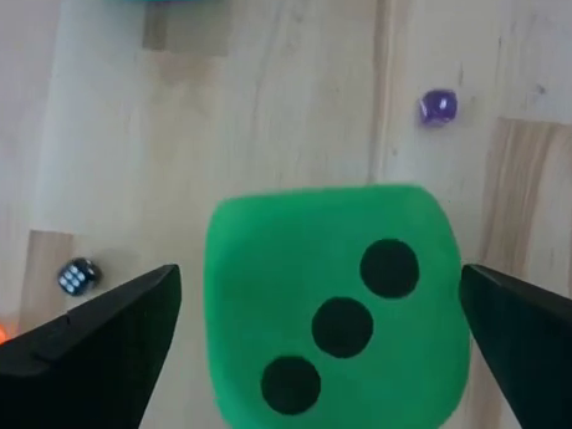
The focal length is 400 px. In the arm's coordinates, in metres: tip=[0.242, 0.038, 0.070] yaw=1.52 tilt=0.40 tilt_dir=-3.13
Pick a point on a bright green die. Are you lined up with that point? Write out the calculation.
Bright green die: pixel (338, 337)
Spot straight below the gripper: (322, 278)
Error right in the image ≈ 0.005 m
Error up in the image ≈ -0.017 m
Image right, in the arm's axes = (cos(yaw), sin(yaw)) = (cos(1.52), sin(1.52)) = (0.051, 0.999)
Image up, in the arm's axes = (-sin(yaw), cos(yaw)) = (-0.999, 0.051)
Move = error right · image right + error up · image up = 0.005 · (0.051, 0.999) + (-0.017) · (-0.999, 0.051) = (0.017, 0.004) m
Goal = tip + move = (0.242, 0.038) + (0.017, 0.004) = (0.259, 0.042) m
Distance to move = √(0.017² + 0.004²) = 0.017 m
Lined up (within 0.02 m)? 0.017 < 0.02, so yes
